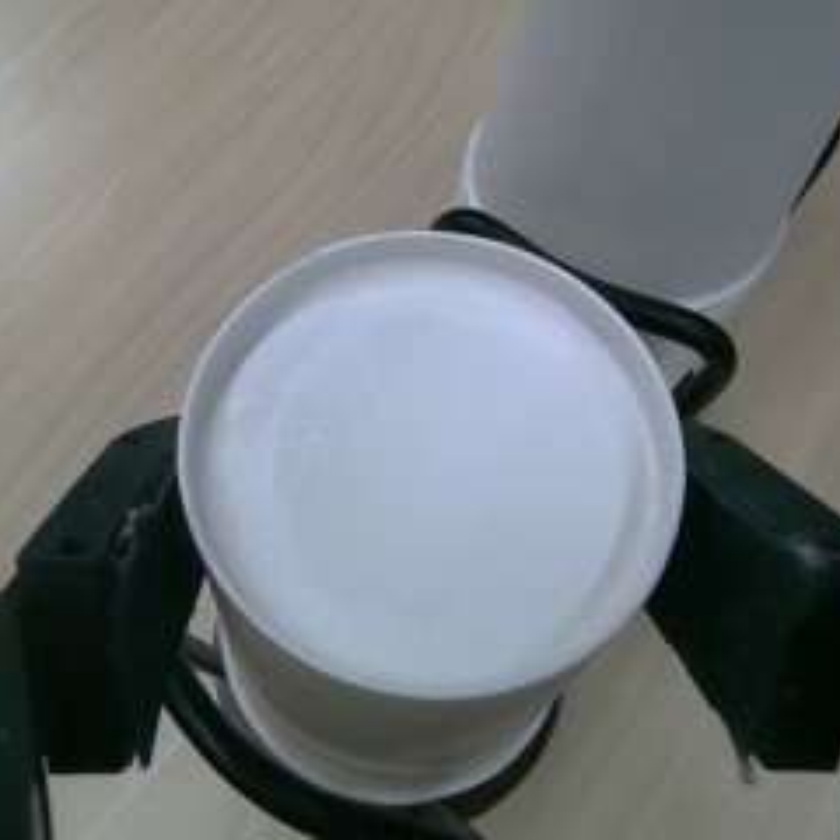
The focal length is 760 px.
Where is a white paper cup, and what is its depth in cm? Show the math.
Location: (432, 446)
Endpoints: (208, 567), (679, 446)
Size in the image = √((679 − 208)² + (567 − 446)²) = 486 px
Physical size ≈ 5.1 cm
Distance from the camera = focal length × physical size ÷ size in the image = 760 × 5.1 ÷ 486 = 8.0 cm
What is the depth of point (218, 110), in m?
0.339
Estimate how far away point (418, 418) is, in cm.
8.3
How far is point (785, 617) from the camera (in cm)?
7.0
